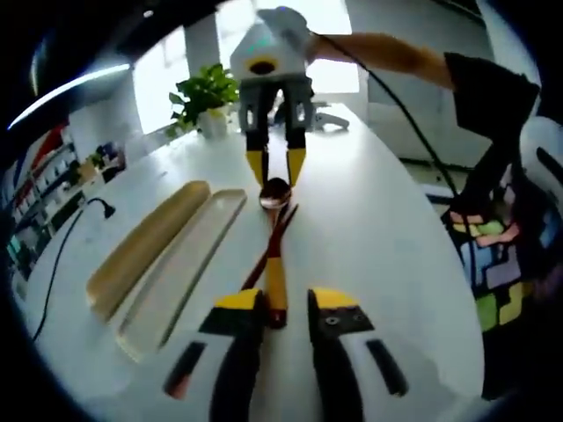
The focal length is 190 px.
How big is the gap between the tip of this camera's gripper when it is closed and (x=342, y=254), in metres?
0.054

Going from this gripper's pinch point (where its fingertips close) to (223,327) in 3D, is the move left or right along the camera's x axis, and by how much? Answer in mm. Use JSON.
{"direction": "left", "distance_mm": 26}

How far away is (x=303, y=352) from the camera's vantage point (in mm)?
85

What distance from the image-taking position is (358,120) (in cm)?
68.1

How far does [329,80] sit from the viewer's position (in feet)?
5.717

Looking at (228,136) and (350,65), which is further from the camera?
(350,65)

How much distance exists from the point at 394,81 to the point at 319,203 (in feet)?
6.816

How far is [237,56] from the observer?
0.377 ft

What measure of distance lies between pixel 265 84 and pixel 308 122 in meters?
0.067

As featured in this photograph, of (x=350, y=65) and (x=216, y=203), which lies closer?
(x=216, y=203)

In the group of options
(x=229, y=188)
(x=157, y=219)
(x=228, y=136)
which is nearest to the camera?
(x=157, y=219)

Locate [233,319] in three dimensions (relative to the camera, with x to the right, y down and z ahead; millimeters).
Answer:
(-26, 54, 74)

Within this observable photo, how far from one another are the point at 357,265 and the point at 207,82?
91.8cm

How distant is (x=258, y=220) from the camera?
199 millimetres

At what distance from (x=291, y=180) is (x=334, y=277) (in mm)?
117

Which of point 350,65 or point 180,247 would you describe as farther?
point 350,65

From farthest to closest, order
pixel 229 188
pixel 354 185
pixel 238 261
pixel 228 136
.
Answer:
pixel 228 136 → pixel 229 188 → pixel 354 185 → pixel 238 261

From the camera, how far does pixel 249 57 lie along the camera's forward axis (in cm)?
11.6

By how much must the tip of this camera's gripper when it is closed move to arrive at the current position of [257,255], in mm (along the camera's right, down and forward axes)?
(-24, -9, 33)

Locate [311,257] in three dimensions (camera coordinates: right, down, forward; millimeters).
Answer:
(20, 40, 148)

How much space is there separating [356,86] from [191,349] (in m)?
2.368

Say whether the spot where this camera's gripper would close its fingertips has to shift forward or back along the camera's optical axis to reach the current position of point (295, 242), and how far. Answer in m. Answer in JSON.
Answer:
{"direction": "forward", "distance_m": 0.041}

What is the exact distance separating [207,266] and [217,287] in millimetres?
27

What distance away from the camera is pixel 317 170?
0.283m

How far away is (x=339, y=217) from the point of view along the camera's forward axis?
0.185 m

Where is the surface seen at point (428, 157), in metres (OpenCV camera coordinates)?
(1.816, -0.650, 1.778)

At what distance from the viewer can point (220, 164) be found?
0.380 meters
